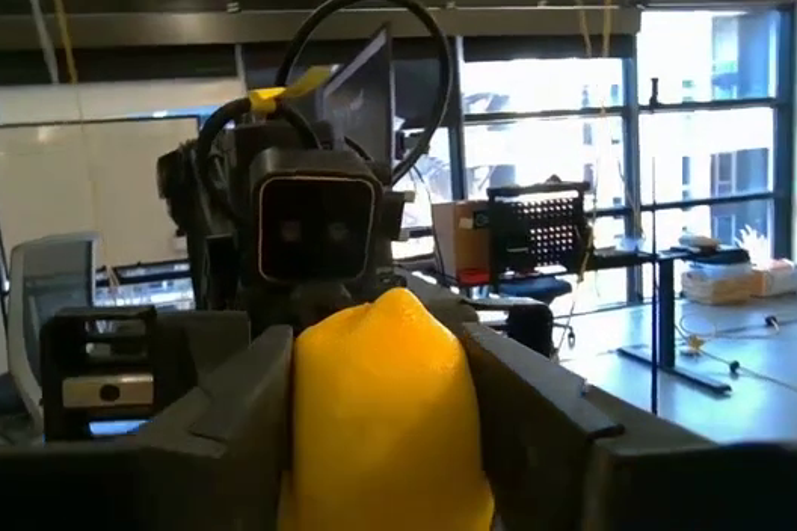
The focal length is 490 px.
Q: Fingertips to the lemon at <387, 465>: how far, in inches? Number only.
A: 1.1
